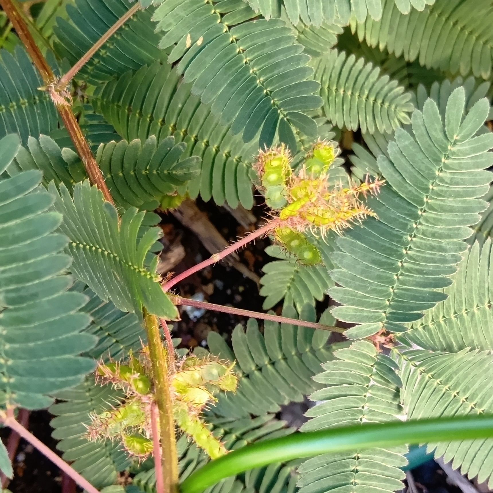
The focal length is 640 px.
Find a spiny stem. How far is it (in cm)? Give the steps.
Position in the image: (253, 314)
Endpoints: (171, 298), (343, 330)
Span in the image = √((343 − 171)² + (330 − 298)²) = 175 px
Physical span ≈ 2.6 cm
Depth = focal length × physical span ÷ span in the image = 640 × 2.6 ÷ 175 = 9.5 cm
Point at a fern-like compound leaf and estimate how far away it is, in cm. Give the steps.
Position in the image: (186, 125)
Endpoints: (117, 79), (253, 196)
Span in the image = √((253 − 117)² + (196 − 79)²) = 179 px
Physical span ≈ 3.0 cm
Depth = focal length × physical span ÷ span in the image = 640 × 3.0 ÷ 179 = 10.7 cm
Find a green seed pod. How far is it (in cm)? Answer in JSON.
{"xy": [274, 175], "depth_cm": 9.1}
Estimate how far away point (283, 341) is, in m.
0.116
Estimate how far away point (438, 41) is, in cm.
12.9
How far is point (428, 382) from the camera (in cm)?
9.8
